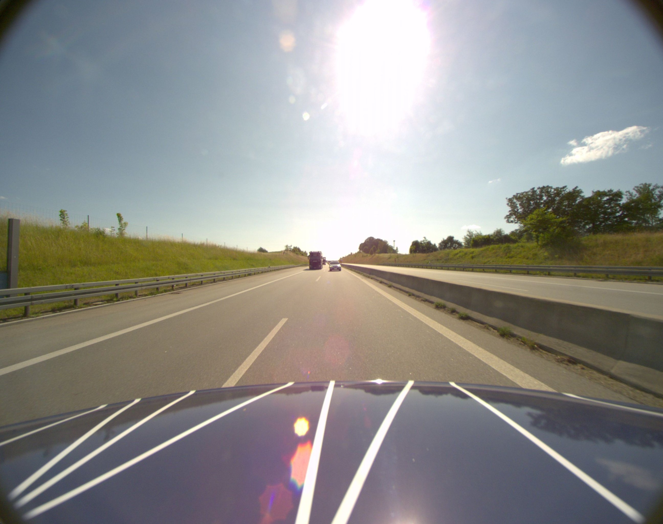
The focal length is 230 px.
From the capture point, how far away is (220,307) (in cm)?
900

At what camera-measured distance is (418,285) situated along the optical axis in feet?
32.3

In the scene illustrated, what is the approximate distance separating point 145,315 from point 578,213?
303 ft

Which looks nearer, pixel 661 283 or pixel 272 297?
pixel 272 297

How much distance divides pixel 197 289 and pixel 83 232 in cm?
802

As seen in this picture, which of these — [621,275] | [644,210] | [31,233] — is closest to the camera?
[31,233]

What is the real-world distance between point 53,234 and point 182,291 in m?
7.51

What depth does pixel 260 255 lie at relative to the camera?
5020 cm

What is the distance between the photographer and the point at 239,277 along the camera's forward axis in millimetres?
25090

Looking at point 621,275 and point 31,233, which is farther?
point 621,275

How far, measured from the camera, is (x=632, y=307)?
796 cm

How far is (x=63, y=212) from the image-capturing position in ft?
57.2

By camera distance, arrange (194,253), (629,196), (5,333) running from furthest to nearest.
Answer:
(629,196), (194,253), (5,333)

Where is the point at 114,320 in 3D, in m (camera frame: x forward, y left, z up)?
(7.41, 6.95, -1.79)

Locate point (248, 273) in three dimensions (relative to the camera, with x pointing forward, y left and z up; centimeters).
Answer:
(2691, 975, -104)

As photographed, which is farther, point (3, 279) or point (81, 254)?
point (81, 254)

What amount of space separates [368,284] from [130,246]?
17832 mm

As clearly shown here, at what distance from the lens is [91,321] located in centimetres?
742

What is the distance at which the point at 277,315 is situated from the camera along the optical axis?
293 inches

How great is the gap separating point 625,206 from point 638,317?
3312 inches

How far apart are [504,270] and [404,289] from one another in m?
18.7

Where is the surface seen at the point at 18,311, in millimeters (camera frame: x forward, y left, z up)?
(6812, 9188, -1365)

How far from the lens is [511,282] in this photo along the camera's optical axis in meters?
16.4
